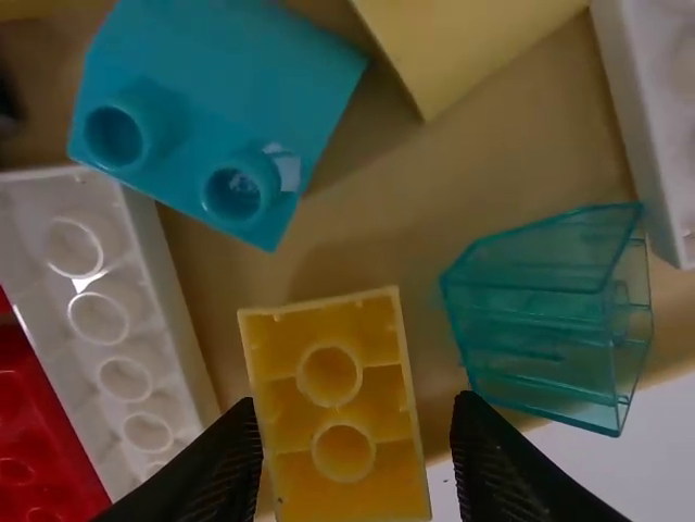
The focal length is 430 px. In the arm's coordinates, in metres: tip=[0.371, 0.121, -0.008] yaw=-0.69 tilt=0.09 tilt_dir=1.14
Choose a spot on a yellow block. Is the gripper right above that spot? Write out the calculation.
Yellow block: at (339, 408)
Spot straight below the gripper: (358, 419)
Gap right in the picture ≈ -0.003 m
Gap up in the picture ≈ 0.012 m
Picture right, in the arm's axes = (cos(yaw), sin(yaw)) = (cos(-0.69), sin(-0.69)) = (0.771, -0.637)
Picture up, in the arm's axes = (-sin(yaw), cos(yaw)) = (0.637, 0.771)
Move = gap right · picture right + gap up · picture up = -0.003 · (0.771, -0.637) + 0.012 · (0.637, 0.771) = (0.005, 0.011) m
Target = tip + move = (0.371, 0.121) + (0.005, 0.011) = (0.376, 0.132) m
Length of the move = √(0.005² + 0.011²) = 0.012 m
Lined up (within 0.02 m)? 0.012 < 0.02, so yes
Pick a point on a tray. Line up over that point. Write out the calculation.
Tray: at (434, 190)
Spot straight below the gripper: (358, 419)
Gap right in the picture ≈ 0.016 m
Gap up in the picture ≈ 0.048 m
Picture right, in the arm's axes = (cos(yaw), sin(yaw)) = (cos(-0.69), sin(-0.69)) = (0.771, -0.637)
Picture up, in the arm's axes = (-sin(yaw), cos(yaw)) = (0.637, 0.771)
Move = gap right · picture right + gap up · picture up = 0.016 · (0.771, -0.637) + 0.048 · (0.637, 0.771) = (0.043, 0.027) m
Target = tip + move = (0.371, 0.121) + (0.043, 0.027) = (0.414, 0.148) m
Length of the move = √(0.043² + 0.027²) = 0.051 m
Lined up to begin with (within 0.02 m)? 0.051 ≥ 0.02, so no
